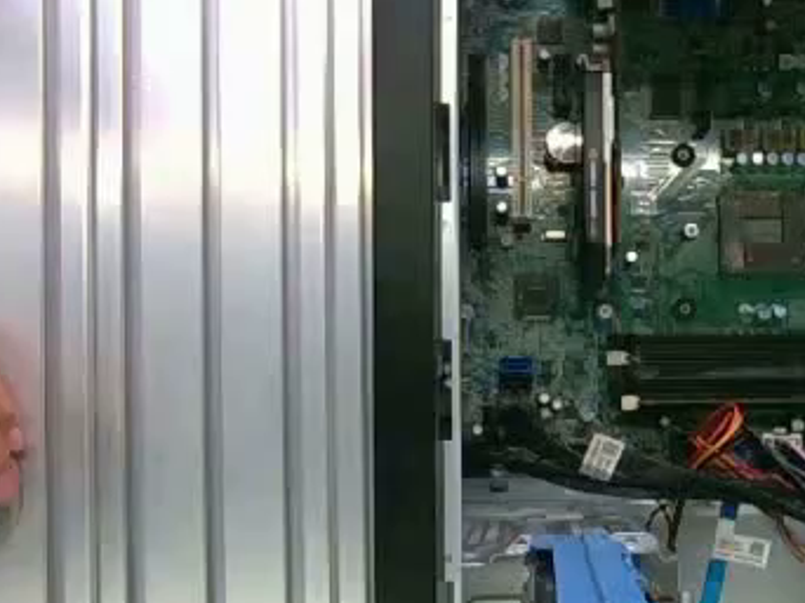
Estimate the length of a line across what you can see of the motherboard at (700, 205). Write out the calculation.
Physical size ≈ 20.7 cm
Opposite edges: (686, 436), (712, 13)
Apparent size = √((712 - 686)² + (436 - 13)²) = 424 px
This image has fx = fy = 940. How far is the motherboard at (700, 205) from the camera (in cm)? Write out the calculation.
Depth = focal length · physical size / apparent size = 940 · 20.7 / 424 = 45.9 cm
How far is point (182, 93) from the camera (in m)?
0.464
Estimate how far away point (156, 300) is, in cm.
46.3
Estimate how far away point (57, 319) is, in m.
0.462
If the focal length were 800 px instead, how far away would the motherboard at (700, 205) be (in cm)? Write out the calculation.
Depth = focal length · physical size / apparent size = 800 · 20.7 / 424 = 39.1 cm
